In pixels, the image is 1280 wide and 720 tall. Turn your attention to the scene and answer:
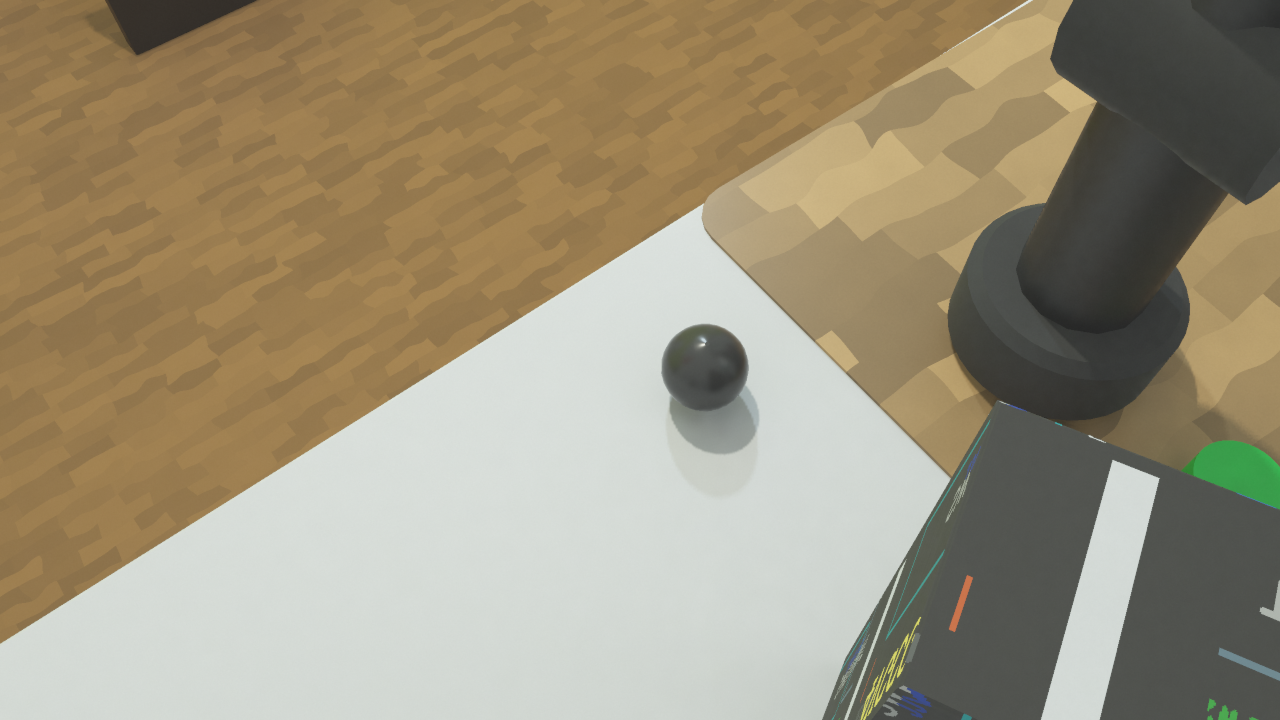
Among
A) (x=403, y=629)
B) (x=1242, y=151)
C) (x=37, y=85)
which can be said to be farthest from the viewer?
(x=37, y=85)

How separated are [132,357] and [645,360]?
1.050 metres

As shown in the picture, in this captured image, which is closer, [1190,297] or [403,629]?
[403,629]

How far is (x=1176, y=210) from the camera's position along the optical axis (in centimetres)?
29.2

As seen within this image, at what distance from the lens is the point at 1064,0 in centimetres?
48.1

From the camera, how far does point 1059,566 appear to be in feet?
0.558

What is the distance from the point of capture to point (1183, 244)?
30.8cm

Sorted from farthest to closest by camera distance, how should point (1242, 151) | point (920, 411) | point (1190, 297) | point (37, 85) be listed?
point (37, 85) > point (1190, 297) > point (920, 411) > point (1242, 151)

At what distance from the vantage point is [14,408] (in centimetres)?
120.9

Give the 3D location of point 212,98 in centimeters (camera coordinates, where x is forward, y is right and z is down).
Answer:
(146.6, -59.1, -36.1)

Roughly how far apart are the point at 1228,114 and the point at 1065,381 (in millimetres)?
115

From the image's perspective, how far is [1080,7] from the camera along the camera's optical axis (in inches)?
10.45

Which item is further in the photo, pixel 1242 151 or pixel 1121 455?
pixel 1242 151

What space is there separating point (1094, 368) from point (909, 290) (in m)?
0.078

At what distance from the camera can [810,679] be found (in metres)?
0.322

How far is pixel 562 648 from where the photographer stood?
327 mm

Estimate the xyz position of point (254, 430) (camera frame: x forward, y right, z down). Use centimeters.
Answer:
(119.5, -43.4, 7.9)

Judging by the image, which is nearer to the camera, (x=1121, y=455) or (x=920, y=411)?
(x=1121, y=455)

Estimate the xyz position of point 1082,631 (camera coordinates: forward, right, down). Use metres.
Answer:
(0.164, 0.069, 0.042)

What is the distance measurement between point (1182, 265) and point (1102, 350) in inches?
3.55

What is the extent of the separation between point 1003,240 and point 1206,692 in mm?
228

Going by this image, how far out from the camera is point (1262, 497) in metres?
0.331

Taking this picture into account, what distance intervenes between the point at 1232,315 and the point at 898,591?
0.239 metres
